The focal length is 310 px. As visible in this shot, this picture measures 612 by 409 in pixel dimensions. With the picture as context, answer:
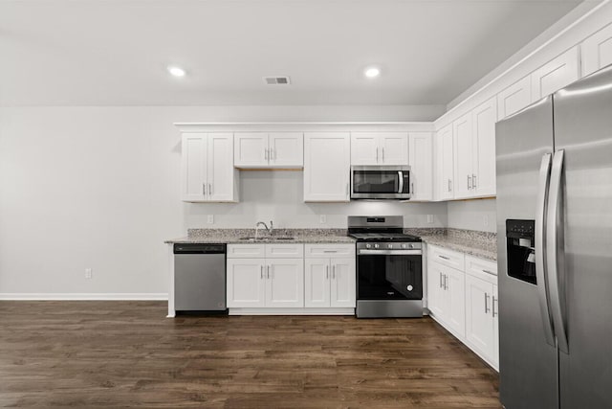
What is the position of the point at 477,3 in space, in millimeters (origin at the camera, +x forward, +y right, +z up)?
(2328, 1293, 1512)

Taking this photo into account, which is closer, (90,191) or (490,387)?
(490,387)

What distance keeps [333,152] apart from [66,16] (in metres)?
2.91

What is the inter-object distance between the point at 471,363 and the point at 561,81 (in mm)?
2189

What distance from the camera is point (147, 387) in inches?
88.5

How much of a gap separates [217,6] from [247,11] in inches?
9.0

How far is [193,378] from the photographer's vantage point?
2357 millimetres

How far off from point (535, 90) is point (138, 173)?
465 cm

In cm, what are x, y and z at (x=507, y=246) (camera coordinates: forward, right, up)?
(177, 115, -24)

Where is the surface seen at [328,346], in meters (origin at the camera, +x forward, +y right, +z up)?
(2.90, 0.21, -1.33)

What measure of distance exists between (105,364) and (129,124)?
3.24 meters

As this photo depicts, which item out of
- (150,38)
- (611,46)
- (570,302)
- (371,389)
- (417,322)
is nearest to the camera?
(570,302)

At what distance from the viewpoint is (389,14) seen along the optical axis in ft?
8.18

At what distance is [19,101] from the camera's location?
430 centimetres

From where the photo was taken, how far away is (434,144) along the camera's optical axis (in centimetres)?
405

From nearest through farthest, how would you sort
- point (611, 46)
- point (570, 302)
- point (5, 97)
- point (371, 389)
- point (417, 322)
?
point (570, 302), point (611, 46), point (371, 389), point (417, 322), point (5, 97)

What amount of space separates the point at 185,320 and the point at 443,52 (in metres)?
4.01

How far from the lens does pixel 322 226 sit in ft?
14.5

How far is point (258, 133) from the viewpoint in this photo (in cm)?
405

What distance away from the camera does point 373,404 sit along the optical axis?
2041 mm

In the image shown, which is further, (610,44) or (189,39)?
(189,39)

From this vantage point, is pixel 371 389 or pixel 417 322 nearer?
pixel 371 389

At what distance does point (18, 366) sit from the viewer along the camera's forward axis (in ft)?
8.38
